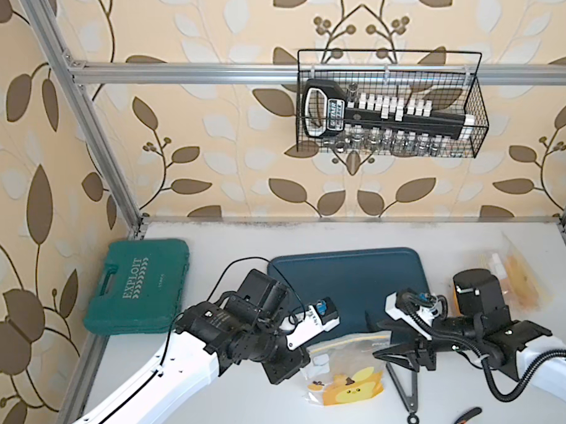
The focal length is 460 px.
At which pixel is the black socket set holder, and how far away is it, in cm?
(327, 110), 86.0 cm
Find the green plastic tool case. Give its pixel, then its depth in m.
(139, 293), 1.022 m
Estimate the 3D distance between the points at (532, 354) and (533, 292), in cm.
35.7
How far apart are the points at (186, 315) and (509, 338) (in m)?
0.439
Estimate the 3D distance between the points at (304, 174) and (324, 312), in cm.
55.8
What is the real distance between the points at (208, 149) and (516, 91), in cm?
70.9
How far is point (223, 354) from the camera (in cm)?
54.3
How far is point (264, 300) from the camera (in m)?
0.615
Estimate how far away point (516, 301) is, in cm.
96.2
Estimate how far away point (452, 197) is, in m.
1.214
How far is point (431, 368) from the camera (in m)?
0.745
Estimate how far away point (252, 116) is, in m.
1.024
